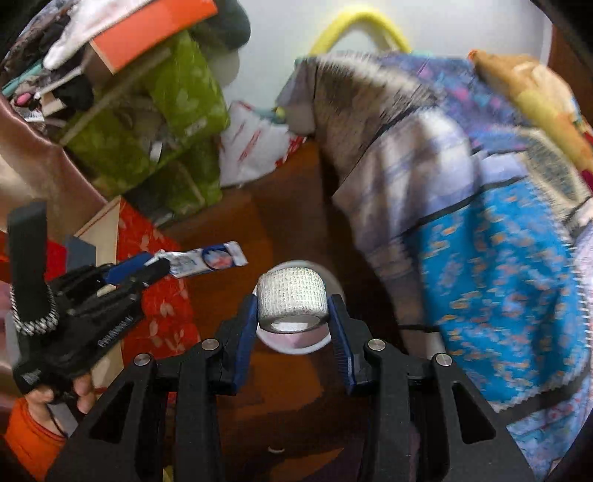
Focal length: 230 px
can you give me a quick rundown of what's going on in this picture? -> a black gripper is holding a white textured roll above a dark reddish-brown floor, while a second gripper on the left, with someone's hand near it, holds a small tube. patterned cloths are draped over on the right, and there's a cluttered pile of stuff with a green patterned cover at the upper left.
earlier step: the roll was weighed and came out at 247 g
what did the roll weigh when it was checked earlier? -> 247 g
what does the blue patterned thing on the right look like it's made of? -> it looks like it's made of fabric.
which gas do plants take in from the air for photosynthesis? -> carbon dioxide
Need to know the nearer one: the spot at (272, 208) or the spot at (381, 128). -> the spot at (381, 128)
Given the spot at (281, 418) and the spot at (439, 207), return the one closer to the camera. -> the spot at (439, 207)
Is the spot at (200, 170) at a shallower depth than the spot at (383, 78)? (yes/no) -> no
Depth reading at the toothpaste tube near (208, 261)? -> 0.212 meters
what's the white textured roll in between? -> the two jaws of the gripper
